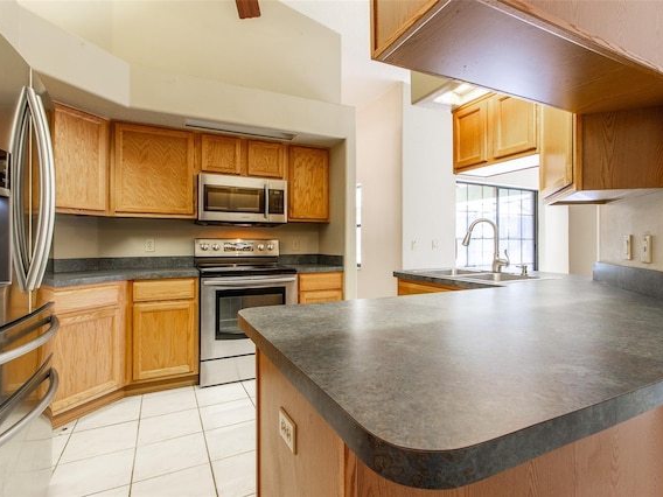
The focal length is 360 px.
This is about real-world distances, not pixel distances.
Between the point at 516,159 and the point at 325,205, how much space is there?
6.25 ft

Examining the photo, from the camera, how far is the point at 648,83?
1023 mm

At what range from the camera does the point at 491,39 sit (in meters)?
0.83

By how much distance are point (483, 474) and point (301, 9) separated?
4042 millimetres

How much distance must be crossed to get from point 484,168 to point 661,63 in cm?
176

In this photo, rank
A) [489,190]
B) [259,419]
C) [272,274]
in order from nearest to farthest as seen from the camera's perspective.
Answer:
[259,419] → [272,274] → [489,190]

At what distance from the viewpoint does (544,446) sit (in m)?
0.42

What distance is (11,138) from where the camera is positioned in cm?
130

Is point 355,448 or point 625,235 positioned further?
point 625,235

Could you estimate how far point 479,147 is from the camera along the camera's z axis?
8.33 feet

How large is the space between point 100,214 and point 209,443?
1887 millimetres

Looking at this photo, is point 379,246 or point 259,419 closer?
point 259,419

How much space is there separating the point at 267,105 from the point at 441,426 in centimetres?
312

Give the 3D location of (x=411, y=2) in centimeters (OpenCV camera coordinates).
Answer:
(18, -54, 79)

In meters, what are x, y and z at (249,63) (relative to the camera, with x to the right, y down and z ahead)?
(-0.75, -1.70, 3.35)

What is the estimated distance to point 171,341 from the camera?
2.82m

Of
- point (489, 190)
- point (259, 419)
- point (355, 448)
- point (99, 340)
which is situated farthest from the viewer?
point (489, 190)

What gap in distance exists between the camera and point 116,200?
2.90 meters

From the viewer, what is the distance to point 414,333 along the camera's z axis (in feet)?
2.85

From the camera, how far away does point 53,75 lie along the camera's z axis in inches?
86.7

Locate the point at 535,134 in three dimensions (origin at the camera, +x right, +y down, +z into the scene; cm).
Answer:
(124, -69, 213)

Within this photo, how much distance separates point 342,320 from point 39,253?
1.21m

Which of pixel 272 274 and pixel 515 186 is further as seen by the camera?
pixel 515 186
